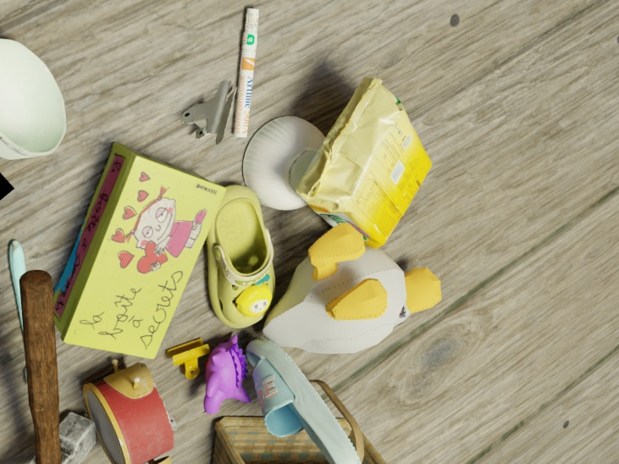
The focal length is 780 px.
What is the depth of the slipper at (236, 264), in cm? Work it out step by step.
Edge pixels: (235, 184), (243, 328)
Physical size parallel to the image plane ≈ 17.7 cm
Size in the image = sqrt((243 - 235)^2 + (328 - 184)^2) = 144 px
Depth = focal length * physical size / size in the image = 780 * 17.7 / 144 = 95.9 cm
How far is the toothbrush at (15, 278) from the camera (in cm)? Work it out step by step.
Edge pixels: (12, 239), (21, 332)
Physical size parallel to the image plane ≈ 10.5 cm
Size in the image = sqrt((21 - 12)^2 + (332 - 239)^2) = 93 px
Depth = focal length * physical size / size in the image = 780 * 10.5 / 93 = 88.1 cm
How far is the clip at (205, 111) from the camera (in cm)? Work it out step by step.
Edge pixels: (183, 121), (231, 84)
Physical size parallel to the image plane ≈ 6.9 cm
Size in the image = sqrt((231 - 183)^2 + (121 - 84)^2) = 61 px
Depth = focal length * physical size / size in the image = 780 * 6.9 / 61 = 88.2 cm
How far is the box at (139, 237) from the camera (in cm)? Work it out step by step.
Edge pixels: (166, 165), (91, 349)
Physical size parallel to the image plane ≈ 22.5 cm
Size in the image = sqrt((166 - 91)^2 + (349 - 165)^2) = 199 px
Depth = focal length * physical size / size in the image = 780 * 22.5 / 199 = 88.2 cm
